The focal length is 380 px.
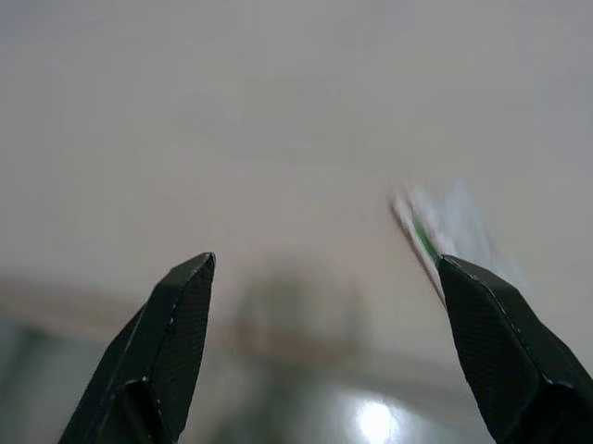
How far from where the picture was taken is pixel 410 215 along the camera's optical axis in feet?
1.021

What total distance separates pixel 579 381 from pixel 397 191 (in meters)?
0.266

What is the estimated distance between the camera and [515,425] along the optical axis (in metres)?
0.071

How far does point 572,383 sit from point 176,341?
0.237 ft

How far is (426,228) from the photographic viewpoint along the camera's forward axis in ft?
0.996

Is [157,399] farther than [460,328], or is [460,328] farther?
[460,328]

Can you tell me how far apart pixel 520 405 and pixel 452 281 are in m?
0.037

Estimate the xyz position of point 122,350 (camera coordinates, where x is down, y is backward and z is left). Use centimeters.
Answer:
(2.5, -7.0, 3.2)

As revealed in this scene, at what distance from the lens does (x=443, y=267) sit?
10.9cm

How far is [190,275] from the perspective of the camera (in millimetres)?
93

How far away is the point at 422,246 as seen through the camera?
30.5 cm

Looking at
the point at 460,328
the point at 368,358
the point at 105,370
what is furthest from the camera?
the point at 368,358

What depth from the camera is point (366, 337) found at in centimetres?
29.6

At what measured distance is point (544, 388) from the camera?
64mm

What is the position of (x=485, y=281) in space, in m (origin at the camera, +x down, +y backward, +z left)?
(0.015, -0.088, -0.044)

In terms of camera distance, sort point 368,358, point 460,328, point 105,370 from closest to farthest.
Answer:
point 105,370, point 460,328, point 368,358

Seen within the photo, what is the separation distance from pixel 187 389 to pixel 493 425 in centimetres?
6.5

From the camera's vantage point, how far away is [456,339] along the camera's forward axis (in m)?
0.098

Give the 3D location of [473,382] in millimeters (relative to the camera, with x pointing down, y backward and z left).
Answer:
(39, -88, -41)

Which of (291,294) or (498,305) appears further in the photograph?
(291,294)

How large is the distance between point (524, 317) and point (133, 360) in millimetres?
77
